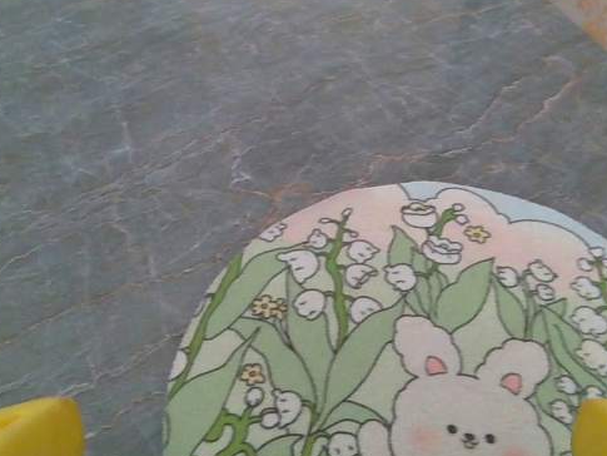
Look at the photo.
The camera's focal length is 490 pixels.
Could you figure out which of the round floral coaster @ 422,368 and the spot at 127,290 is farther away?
The spot at 127,290.
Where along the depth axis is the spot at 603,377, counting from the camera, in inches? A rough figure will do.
6 in.
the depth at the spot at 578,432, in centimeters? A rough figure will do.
9 cm.
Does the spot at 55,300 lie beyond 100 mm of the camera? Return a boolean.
True
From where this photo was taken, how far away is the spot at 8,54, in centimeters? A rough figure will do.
30 cm.
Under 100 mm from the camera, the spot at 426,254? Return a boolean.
False
